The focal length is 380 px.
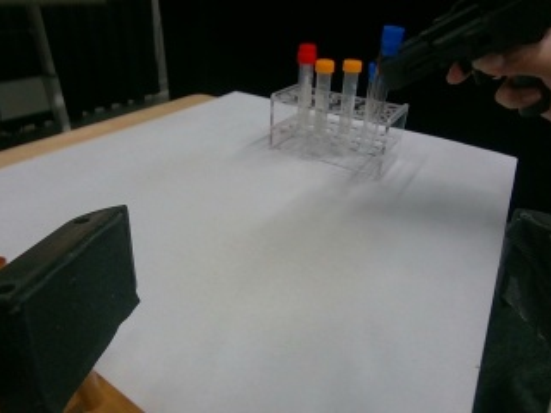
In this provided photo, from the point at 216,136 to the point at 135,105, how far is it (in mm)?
2240

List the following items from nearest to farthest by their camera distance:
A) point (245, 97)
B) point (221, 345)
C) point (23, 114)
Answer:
point (221, 345)
point (245, 97)
point (23, 114)

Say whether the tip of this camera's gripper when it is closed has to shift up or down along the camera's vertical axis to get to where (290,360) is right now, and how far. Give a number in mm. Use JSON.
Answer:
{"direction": "down", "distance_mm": 92}

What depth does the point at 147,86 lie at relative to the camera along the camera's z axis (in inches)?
102.72

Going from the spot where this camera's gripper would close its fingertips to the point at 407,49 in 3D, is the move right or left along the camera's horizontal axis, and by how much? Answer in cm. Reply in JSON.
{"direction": "right", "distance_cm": 9.5}

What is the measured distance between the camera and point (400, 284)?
0.290 m

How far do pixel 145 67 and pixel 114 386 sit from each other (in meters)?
2.686

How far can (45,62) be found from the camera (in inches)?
62.26

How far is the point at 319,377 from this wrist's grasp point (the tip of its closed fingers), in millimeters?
147

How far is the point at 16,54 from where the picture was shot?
1.551 meters

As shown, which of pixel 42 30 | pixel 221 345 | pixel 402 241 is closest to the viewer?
pixel 221 345

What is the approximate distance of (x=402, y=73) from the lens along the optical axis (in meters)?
0.298

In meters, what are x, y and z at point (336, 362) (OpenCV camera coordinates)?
(0.038, 0.096, 0.229)

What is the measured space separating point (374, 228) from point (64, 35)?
2.309 meters

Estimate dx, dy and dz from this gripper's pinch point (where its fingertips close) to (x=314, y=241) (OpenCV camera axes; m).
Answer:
(0.023, 0.029, 0.222)

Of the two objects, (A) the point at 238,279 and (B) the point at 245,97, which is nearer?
(A) the point at 238,279

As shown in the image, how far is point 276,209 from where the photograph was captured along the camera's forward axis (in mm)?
378

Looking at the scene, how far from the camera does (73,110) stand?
2241 mm

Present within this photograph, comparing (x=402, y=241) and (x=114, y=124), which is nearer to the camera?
(x=402, y=241)

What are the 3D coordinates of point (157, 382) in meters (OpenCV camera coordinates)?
(-0.067, 0.101, 0.213)

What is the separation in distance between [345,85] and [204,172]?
0.650 ft

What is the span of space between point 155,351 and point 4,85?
70.04 inches

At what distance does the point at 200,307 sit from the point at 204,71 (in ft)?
4.286

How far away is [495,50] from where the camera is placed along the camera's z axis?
265 millimetres

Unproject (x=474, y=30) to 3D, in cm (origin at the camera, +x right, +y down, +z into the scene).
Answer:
(14.3, -12.7, 26.6)

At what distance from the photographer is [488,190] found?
434 millimetres

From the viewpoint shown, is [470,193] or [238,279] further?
[470,193]
